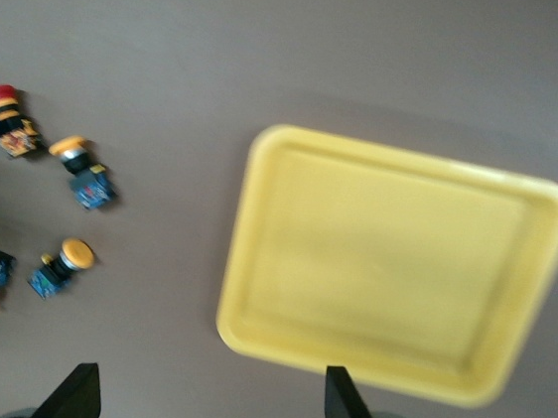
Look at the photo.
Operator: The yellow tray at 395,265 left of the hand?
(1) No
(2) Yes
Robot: 1
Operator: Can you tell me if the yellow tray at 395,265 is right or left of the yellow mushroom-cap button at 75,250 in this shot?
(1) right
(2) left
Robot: 1
